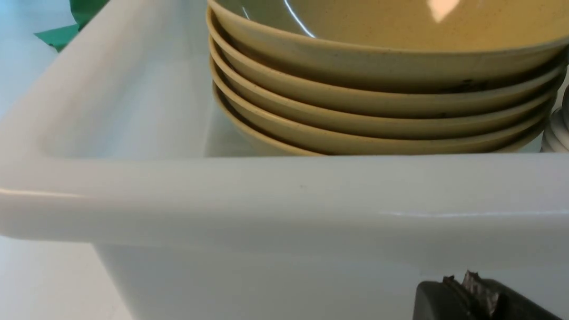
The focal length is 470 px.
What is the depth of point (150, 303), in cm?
20.3
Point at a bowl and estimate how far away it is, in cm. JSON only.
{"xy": [320, 29], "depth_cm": 38.5}
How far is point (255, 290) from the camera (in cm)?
18.6
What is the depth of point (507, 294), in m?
0.106
